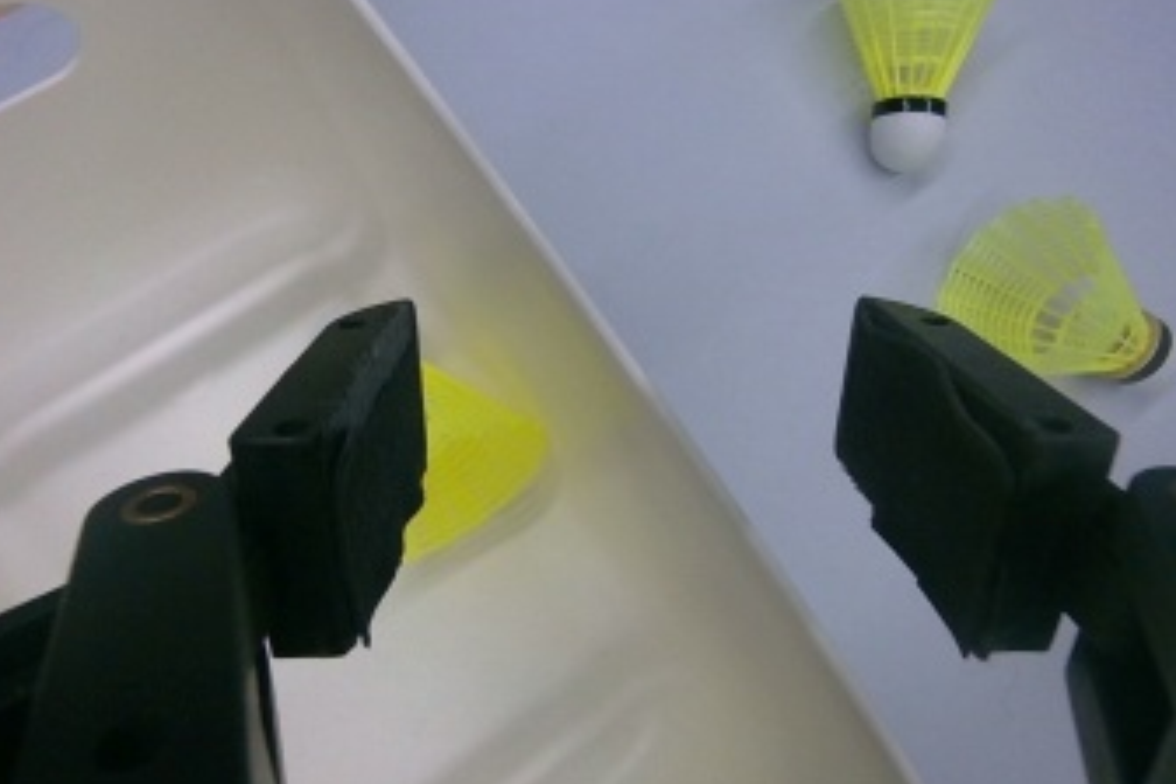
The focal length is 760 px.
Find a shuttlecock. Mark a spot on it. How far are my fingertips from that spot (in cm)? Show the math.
Where the fingertips would meet: pixel (614, 352), depth: about 10.8 cm
Shuttlecock: pixel (1037, 288), depth: about 26.9 cm
Ahead = object depth - fingertip depth = 26.9 - 10.8 = 16.1 cm
Right of the fingertips: about 15.8 cm
Down from the fingertips: about -3.0 cm
Straight-line distance = sqrt(ahead^2 + right^2 + down^2) = sqrt(16.1^2 + 15.8^2 + (-3.0)^2) = 22.8 cm
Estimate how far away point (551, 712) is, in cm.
24.1
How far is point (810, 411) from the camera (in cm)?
27.5
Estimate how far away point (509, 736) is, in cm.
23.8
